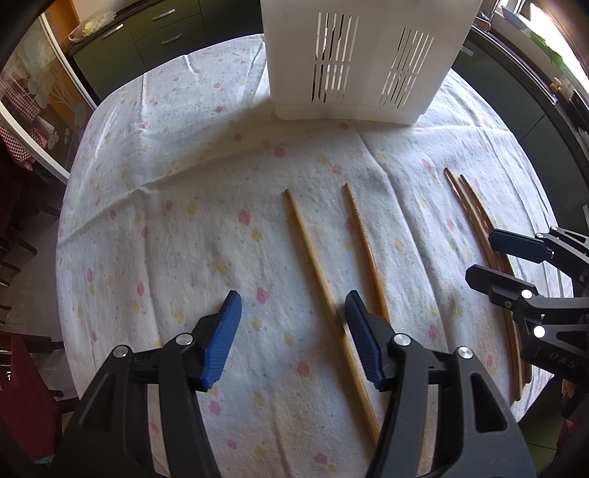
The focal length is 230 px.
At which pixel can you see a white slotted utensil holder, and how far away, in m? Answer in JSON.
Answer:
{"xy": [350, 55], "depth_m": 0.105}

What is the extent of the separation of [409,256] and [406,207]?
0.115ft

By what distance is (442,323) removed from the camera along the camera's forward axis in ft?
0.388

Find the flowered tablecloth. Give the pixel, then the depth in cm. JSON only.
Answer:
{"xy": [166, 228], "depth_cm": 13.8}

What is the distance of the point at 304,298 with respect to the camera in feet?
0.411

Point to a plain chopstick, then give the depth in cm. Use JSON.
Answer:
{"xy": [313, 254], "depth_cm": 13.2}

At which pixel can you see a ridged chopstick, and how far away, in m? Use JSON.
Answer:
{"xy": [363, 232], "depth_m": 0.135}

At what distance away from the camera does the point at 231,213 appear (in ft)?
0.461

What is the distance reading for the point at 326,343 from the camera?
11.7 cm

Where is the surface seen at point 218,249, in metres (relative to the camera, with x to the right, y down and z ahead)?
(-0.045, 0.005, 0.133)

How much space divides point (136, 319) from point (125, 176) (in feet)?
0.399

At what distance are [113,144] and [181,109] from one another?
86 millimetres

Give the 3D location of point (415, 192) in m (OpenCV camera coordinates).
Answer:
(0.089, -0.035, 0.146)

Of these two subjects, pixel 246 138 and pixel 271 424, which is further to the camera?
pixel 246 138

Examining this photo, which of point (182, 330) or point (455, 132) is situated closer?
point (182, 330)

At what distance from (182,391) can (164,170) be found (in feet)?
0.520

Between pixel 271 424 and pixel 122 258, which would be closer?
pixel 271 424

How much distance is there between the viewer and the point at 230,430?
99 mm

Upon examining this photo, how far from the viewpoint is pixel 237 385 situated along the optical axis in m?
0.109

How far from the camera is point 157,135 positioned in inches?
6.56

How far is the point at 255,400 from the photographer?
0.106 meters
